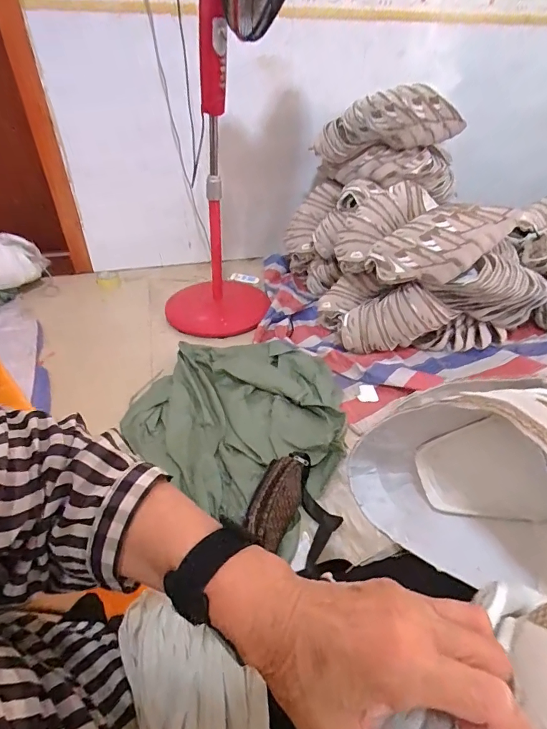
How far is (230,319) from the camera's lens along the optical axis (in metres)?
1.659

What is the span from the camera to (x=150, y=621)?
337mm

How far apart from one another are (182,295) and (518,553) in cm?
162.7

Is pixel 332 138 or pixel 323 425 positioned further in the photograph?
pixel 332 138

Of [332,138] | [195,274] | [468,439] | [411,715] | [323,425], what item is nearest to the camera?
[411,715]

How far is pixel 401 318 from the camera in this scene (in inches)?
51.33

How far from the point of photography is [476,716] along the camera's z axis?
6.76 inches

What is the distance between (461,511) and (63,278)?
2086 mm

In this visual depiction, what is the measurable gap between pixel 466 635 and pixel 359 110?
62.34 inches

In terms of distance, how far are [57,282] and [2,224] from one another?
557 mm

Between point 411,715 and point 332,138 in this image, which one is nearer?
point 411,715

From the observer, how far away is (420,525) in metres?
0.390

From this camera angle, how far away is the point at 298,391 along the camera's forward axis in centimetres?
117.1

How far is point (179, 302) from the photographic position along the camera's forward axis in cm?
176.0

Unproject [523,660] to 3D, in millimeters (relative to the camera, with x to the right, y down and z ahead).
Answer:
(130, 154, 214)

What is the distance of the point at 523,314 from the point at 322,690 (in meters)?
1.462

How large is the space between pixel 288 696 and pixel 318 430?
2.793 ft

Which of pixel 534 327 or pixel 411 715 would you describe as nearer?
pixel 411 715

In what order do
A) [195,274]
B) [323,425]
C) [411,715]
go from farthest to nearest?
1. [195,274]
2. [323,425]
3. [411,715]

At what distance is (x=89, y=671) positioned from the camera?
29.9cm

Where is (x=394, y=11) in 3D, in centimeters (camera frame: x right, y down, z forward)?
(45.5, -132.6, 153.7)

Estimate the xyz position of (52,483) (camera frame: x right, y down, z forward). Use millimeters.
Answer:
(-145, 78, 268)

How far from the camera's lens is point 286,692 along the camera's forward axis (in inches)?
7.90
